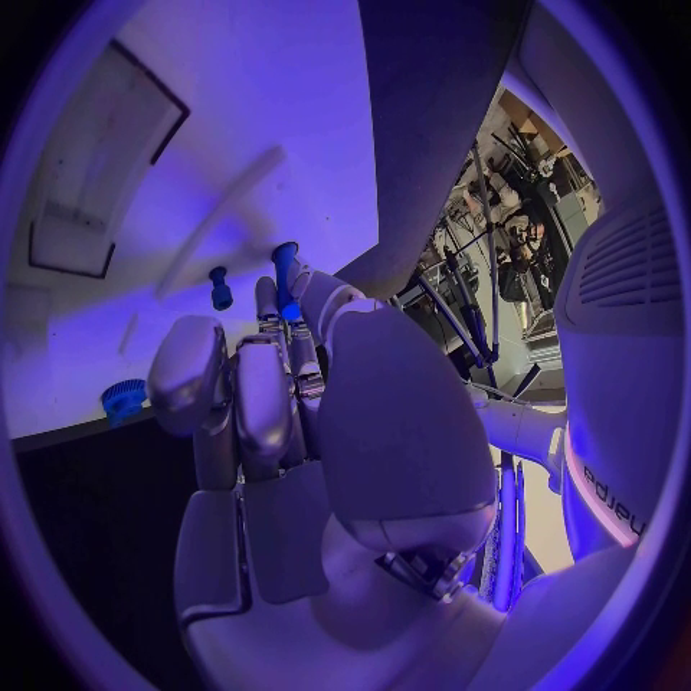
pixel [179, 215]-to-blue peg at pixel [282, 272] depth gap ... 0.06 meters
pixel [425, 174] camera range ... 0.15 meters
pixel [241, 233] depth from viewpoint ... 0.10 meters
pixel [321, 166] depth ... 0.09 meters
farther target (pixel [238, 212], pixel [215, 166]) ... pixel [238, 212]
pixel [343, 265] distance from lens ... 0.23 meters
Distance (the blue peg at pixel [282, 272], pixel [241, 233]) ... 0.03 meters
